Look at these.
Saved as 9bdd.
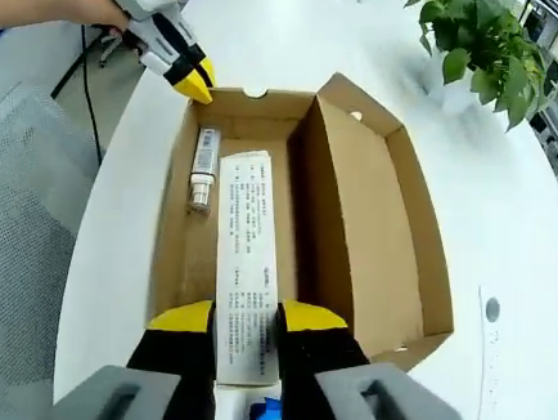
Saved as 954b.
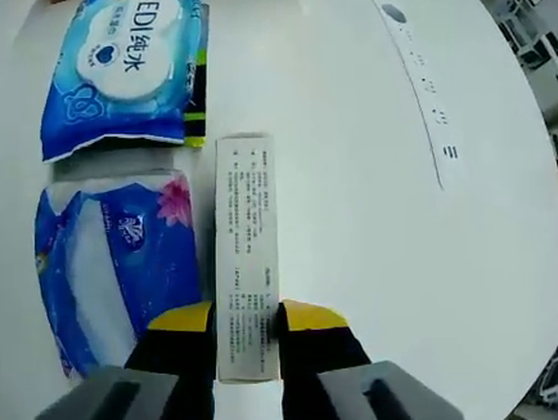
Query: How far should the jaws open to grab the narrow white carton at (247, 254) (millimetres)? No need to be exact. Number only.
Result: 28
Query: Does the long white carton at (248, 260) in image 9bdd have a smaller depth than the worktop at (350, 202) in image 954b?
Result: yes
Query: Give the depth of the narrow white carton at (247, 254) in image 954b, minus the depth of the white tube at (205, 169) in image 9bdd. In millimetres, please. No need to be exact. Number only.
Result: -198
